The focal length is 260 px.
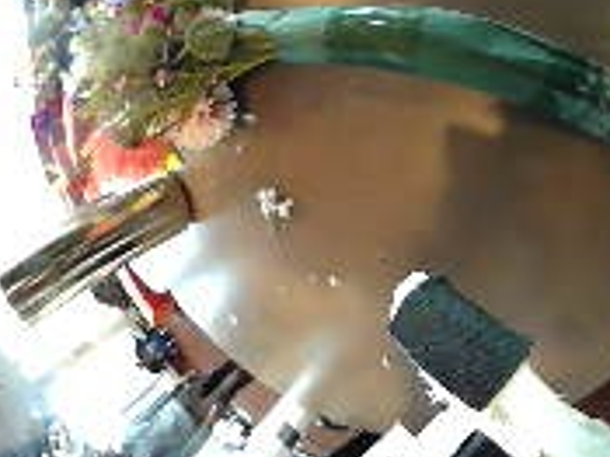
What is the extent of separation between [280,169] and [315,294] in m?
0.142

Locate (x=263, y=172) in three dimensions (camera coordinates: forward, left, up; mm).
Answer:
(263, 41, 56)

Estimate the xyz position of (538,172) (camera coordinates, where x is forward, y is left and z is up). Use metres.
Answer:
(0.126, -0.140, 0.041)

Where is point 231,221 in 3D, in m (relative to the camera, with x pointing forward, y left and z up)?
(0.329, 0.092, 0.010)

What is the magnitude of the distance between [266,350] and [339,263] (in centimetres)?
28.3

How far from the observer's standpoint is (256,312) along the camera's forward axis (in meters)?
0.394

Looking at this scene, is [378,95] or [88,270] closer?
[378,95]

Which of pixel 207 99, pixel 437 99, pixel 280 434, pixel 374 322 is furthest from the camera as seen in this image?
pixel 280 434

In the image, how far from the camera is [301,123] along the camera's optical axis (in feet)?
0.708

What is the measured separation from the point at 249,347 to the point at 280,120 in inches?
16.60

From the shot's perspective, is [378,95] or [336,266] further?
[336,266]

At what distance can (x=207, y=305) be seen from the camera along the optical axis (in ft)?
1.664

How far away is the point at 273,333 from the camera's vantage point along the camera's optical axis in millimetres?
391

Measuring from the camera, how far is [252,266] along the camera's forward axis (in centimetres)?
34.4

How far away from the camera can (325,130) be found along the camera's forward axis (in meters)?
0.206

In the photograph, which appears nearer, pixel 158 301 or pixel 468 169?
pixel 468 169

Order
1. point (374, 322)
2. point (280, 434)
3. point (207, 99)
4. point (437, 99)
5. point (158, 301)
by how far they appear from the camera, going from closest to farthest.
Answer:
point (437, 99) → point (207, 99) → point (374, 322) → point (280, 434) → point (158, 301)

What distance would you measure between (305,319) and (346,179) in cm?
19.5

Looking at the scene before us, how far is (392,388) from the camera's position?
11.05 inches

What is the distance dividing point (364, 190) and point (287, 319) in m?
0.223

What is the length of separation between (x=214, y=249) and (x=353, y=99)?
0.293m

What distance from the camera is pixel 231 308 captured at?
1.448ft

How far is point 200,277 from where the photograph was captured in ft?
1.507
